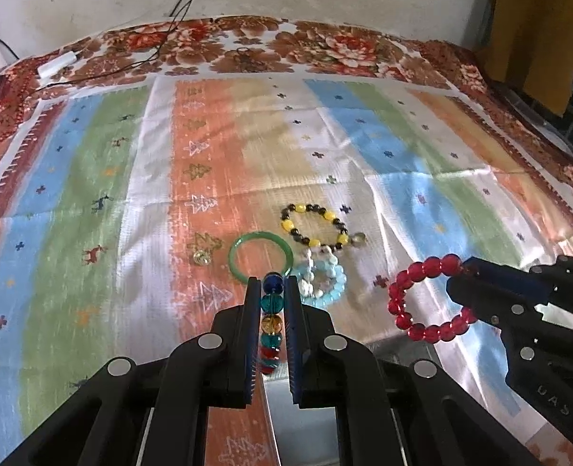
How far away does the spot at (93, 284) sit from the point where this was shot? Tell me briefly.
26.8cm.
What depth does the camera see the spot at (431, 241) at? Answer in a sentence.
I'd say 37.5cm.
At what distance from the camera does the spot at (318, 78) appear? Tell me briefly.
Approximately 68.9cm.
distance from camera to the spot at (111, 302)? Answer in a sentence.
Its depth is about 25.9cm.
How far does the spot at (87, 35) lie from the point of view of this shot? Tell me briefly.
About 66.9cm.
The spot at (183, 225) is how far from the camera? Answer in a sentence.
That's 34.2cm.
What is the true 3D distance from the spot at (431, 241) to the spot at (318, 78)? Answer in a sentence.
I'd say 53.6cm.
